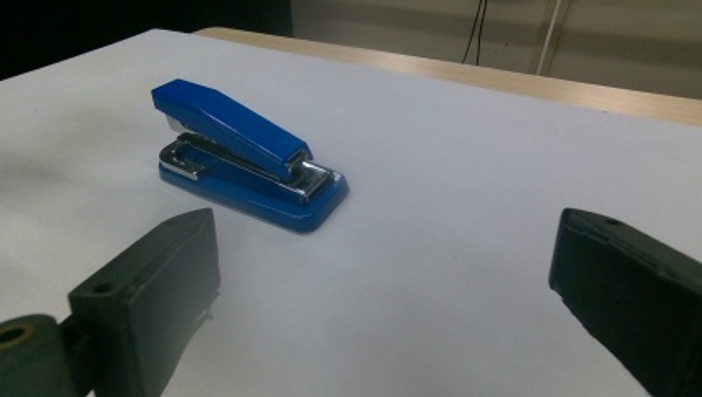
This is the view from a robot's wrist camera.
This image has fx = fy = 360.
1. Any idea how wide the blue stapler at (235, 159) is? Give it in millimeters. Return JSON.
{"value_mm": 56}
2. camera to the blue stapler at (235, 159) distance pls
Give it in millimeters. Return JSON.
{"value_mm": 222}
